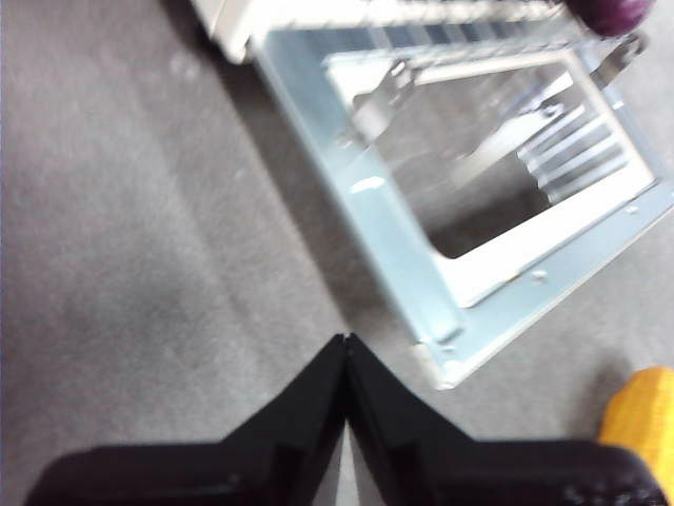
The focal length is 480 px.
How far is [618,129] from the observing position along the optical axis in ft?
1.14

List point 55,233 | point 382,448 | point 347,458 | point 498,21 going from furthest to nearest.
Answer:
point 498,21 > point 347,458 > point 55,233 > point 382,448

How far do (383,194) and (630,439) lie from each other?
0.626ft

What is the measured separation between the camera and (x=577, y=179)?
1.199ft

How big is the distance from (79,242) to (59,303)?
0.077 feet

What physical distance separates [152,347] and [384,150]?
0.549 ft

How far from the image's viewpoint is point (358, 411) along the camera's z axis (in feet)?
0.32

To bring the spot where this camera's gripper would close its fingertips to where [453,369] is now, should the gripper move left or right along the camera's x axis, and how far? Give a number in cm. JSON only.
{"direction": "right", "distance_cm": 4.0}

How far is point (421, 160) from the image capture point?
29.1 cm

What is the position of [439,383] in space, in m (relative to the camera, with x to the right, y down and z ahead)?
(0.036, 0.049, 0.180)

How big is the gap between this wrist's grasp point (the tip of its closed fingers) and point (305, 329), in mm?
90

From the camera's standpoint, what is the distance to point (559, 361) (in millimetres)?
291

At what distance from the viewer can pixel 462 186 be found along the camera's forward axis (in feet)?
0.99

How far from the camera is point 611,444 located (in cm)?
26.1

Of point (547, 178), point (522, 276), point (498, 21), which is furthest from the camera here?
point (547, 178)

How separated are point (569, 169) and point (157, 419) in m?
0.34

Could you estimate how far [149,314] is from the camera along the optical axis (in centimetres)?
18.0

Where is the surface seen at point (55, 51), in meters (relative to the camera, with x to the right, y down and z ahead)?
(-0.120, -0.084, 0.198)

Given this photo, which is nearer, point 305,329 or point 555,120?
point 305,329

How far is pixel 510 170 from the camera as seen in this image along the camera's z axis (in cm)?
33.4

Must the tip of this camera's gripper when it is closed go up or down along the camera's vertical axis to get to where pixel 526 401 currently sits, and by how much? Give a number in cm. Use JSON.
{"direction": "down", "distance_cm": 5.2}

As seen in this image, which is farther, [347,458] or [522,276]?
[522,276]

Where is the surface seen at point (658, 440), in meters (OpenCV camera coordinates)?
(0.161, 0.096, 0.245)

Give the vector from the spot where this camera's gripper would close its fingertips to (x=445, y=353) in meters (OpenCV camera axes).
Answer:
(0.038, 0.009, 0.060)

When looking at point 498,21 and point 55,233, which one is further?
point 498,21

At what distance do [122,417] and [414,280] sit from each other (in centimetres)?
11.6
